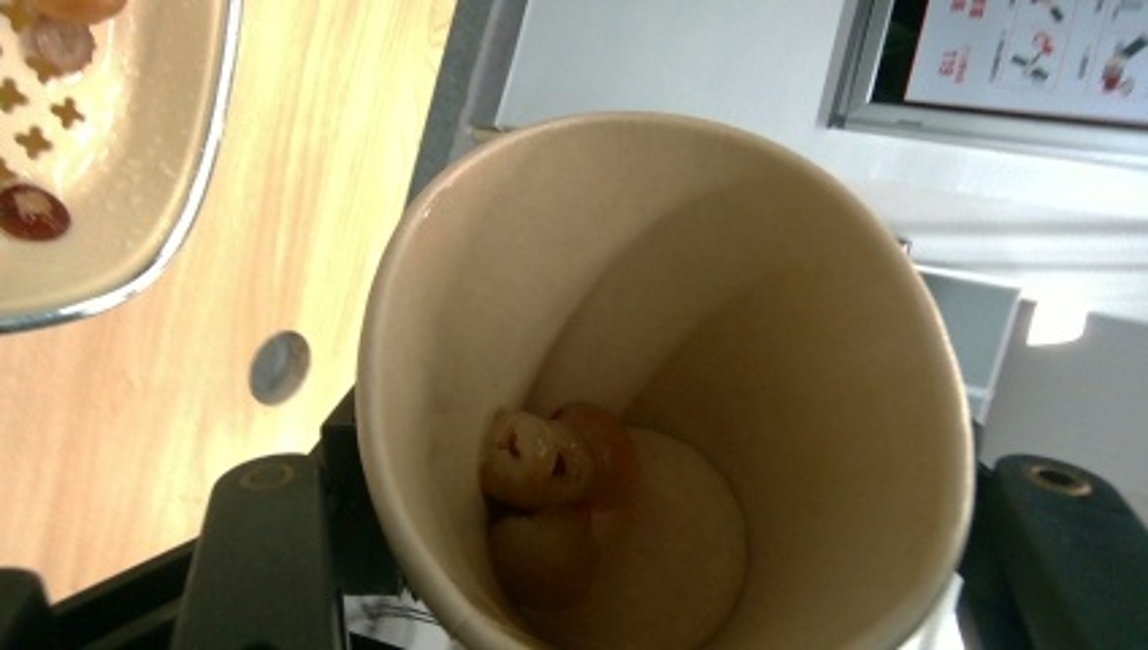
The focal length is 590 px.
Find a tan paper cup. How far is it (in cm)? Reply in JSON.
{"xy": [678, 377], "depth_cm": 14.0}
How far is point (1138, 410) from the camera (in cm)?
173.6
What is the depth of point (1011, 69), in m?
1.201
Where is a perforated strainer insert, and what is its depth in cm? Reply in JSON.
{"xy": [150, 204], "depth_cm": 15.6}
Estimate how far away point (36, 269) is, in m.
0.139
